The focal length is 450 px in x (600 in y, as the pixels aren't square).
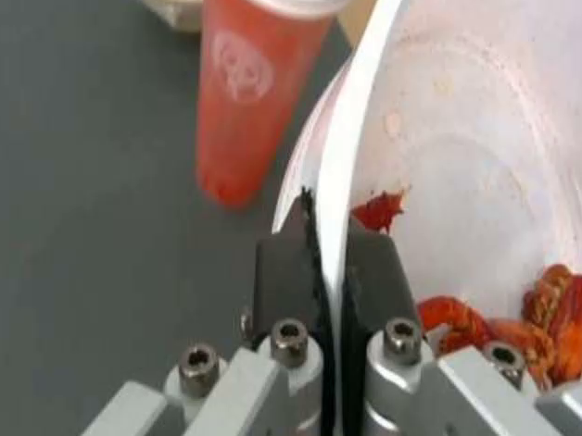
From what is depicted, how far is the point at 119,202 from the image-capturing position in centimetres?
34.5

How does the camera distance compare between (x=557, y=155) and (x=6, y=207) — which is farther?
(x=6, y=207)

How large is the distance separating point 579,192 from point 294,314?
0.624 ft

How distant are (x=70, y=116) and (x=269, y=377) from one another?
0.343 m

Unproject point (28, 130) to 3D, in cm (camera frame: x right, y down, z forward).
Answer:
(-20.6, -5.1, 34.5)

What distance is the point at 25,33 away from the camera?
1.232ft

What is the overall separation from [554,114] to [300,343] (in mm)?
186

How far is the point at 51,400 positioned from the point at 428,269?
241 mm

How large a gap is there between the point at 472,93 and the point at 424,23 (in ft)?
0.125

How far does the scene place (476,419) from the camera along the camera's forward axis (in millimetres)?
72

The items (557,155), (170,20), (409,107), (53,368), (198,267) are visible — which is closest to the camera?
(409,107)

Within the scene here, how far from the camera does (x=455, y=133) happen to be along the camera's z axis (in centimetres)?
20.6

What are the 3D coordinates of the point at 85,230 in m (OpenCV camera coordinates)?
(-0.153, 0.007, 0.330)

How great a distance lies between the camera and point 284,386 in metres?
0.082

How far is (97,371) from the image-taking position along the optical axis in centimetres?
29.7

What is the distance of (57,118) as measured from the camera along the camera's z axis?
35.5 centimetres

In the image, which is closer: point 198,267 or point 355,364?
point 355,364

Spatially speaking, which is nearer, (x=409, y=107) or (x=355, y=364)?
(x=355, y=364)

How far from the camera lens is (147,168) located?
363 mm

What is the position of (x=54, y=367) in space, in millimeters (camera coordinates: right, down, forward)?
(-157, 75, 291)

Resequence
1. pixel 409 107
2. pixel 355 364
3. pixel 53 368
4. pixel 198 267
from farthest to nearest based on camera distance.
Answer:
pixel 198 267 > pixel 53 368 > pixel 409 107 > pixel 355 364

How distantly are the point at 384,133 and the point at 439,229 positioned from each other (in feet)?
0.149

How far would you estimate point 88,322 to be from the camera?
0.307 m
